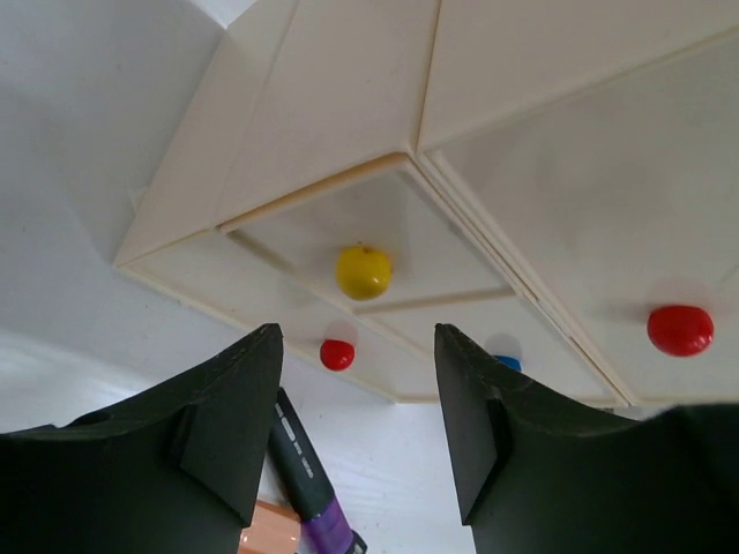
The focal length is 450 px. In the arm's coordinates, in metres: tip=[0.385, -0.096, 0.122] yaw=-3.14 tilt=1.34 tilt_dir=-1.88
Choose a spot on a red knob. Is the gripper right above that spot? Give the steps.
Red knob: at (681, 329)
Going straight down, the gripper lands at: (176, 361)
Error right in the image: about 0.065 m
Error up in the image: about 0.000 m
Image right, in the arm's axes = (cos(yaw), sin(yaw)) = (cos(-3.14), sin(-3.14)) = (-1.000, -0.002)
Image up, in the arm's axes = (-sin(yaw), cos(yaw)) = (0.002, -1.000)
Move = error right * image right + error up * image up = 0.065 * (-1.000, -0.002) + 0.000 * (0.002, -1.000) = (-0.065, 0.000) m
Target = tip + move = (0.385, -0.096) + (-0.065, 0.000) = (0.320, -0.096) m
Length of the move = sqrt((-0.065)^2 + 0.000^2) = 0.065 m
Lined up (within 0.02 m)? 0.065 >= 0.02, so no
